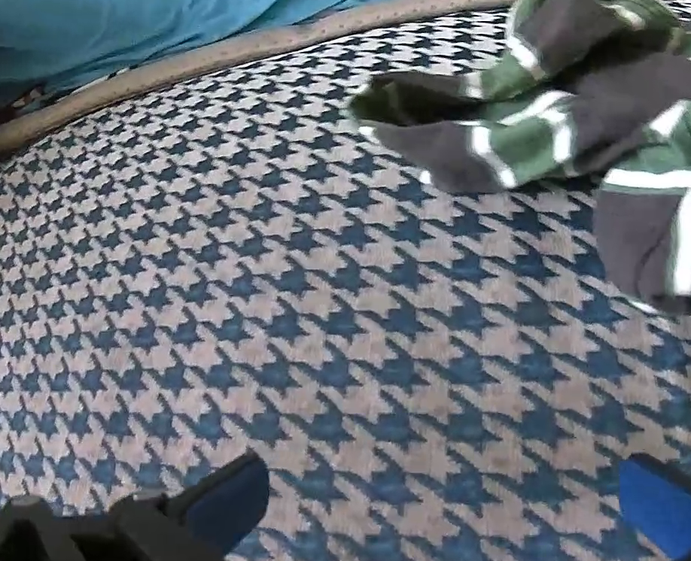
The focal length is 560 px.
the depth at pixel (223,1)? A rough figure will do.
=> 0.37 metres.
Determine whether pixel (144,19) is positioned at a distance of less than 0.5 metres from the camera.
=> Yes.
